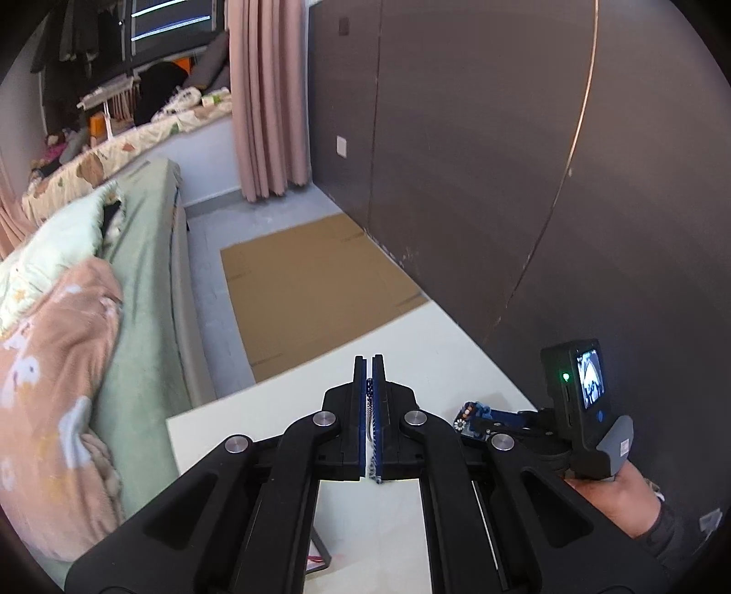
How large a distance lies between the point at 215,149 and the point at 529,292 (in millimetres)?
1647

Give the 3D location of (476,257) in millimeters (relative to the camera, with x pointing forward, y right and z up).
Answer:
(790, 333, 107)

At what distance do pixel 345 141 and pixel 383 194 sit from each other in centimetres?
37.0

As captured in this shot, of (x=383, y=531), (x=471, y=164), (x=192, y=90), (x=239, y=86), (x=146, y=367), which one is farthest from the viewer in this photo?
(x=192, y=90)

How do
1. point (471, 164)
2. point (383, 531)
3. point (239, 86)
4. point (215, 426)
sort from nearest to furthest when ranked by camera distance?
point (383, 531) < point (215, 426) < point (471, 164) < point (239, 86)

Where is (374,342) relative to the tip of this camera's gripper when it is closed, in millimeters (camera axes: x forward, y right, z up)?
(265, 13, -36)

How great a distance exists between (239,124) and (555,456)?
1602mm

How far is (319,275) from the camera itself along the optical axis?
1140mm

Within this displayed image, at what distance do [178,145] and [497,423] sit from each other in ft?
5.70

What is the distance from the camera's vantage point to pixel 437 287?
1.01 m

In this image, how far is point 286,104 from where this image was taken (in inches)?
48.34

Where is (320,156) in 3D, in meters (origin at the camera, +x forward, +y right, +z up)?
(1.488, -0.265, 0.798)

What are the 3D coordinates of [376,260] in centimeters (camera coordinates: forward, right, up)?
(121.8, 4.7, 14.2)

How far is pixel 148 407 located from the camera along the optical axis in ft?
0.96

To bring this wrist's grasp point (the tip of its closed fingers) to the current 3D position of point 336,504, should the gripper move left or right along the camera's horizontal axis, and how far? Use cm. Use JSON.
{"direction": "left", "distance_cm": 3.1}

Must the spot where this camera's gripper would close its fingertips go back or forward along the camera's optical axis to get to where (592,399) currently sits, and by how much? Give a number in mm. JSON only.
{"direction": "forward", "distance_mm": 23}

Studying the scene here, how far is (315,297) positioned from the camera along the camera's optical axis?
1.06m

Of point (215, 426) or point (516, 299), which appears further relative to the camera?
point (516, 299)

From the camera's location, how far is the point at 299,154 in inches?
57.81

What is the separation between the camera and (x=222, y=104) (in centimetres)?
111.6

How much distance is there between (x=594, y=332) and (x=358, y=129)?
3.722 ft

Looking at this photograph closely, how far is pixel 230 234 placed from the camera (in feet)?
4.39

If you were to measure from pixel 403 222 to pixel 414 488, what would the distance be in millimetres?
941

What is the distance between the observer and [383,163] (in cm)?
102.3

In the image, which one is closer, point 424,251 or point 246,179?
point 424,251

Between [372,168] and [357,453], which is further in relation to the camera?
[372,168]

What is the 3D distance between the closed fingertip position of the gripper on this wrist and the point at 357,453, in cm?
6.4
